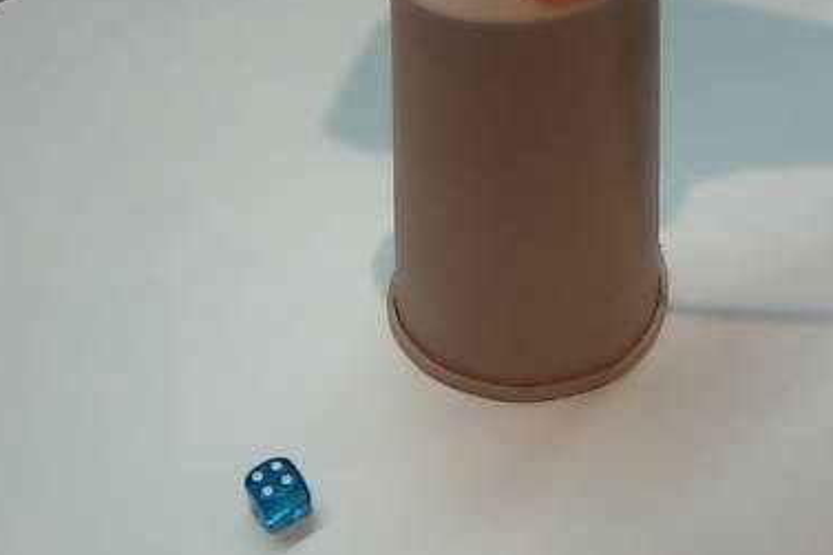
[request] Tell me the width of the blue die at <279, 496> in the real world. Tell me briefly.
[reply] Looks like 1.2 centimetres.
